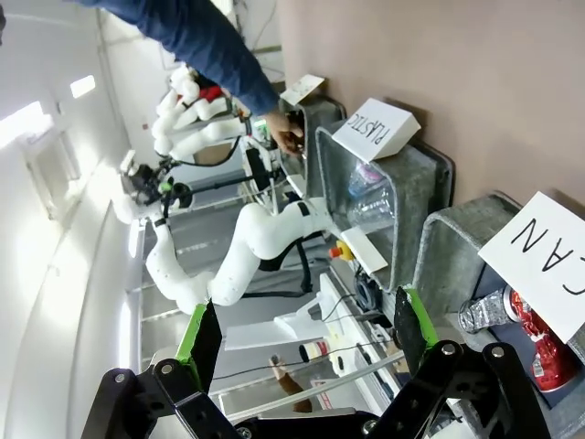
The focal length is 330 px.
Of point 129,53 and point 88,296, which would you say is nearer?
point 88,296

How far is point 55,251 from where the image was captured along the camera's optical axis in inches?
88.08

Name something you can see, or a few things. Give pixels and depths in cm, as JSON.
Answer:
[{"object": "grey can", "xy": [480, 311], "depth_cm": 37.5}, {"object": "red can", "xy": [541, 346], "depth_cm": 27.1}]

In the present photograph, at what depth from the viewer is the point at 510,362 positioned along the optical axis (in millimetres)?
84

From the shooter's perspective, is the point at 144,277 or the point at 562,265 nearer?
the point at 562,265

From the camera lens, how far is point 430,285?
1.439 ft

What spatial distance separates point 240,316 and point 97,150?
285.8 cm

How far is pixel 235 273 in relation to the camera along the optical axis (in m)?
1.03

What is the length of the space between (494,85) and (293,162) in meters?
0.72

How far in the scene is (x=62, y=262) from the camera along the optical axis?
2.32 m

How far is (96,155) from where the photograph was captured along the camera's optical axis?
12.368 feet

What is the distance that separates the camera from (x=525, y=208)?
26.9cm

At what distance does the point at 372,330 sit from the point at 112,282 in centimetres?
311.9

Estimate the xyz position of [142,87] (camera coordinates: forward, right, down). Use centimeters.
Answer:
(521.5, -270.7, -250.1)

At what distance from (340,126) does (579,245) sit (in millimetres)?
461

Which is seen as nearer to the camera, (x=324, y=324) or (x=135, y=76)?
(x=324, y=324)

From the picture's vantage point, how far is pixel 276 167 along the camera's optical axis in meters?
2.08

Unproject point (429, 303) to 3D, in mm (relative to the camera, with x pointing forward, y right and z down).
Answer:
(460, 203, 114)
